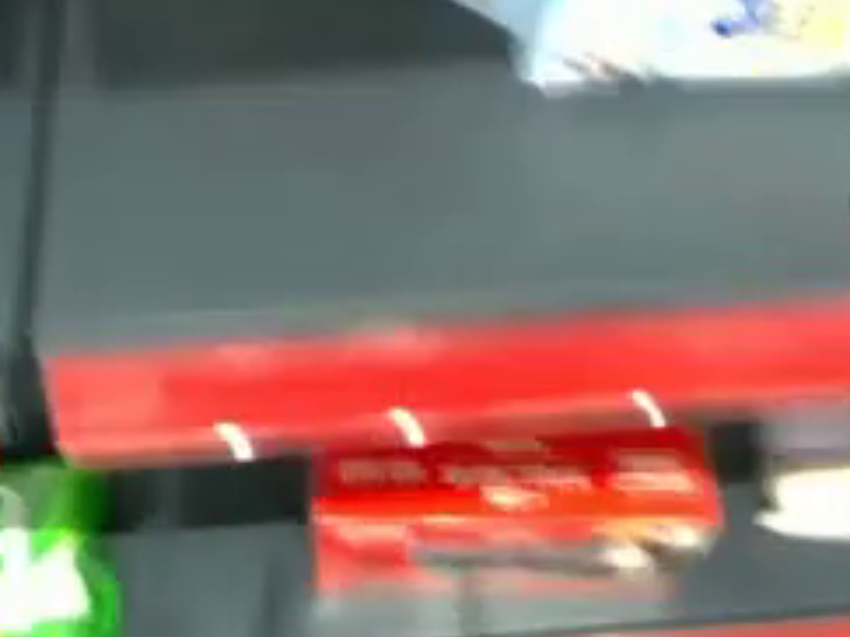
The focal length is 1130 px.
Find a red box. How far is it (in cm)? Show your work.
Position in the image: (536, 505)
Edge pixels: (312, 525), (717, 499)
Size in pixels = √((717 − 312)² + (525 − 499)²) = 406 px
Physical size ≈ 23.9 cm
Depth = focal length × physical size ÷ size in pixels = 1130 × 23.9 ÷ 406 = 66.5 cm
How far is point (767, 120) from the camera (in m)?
0.46
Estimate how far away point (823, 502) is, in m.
0.76
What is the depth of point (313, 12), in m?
0.50
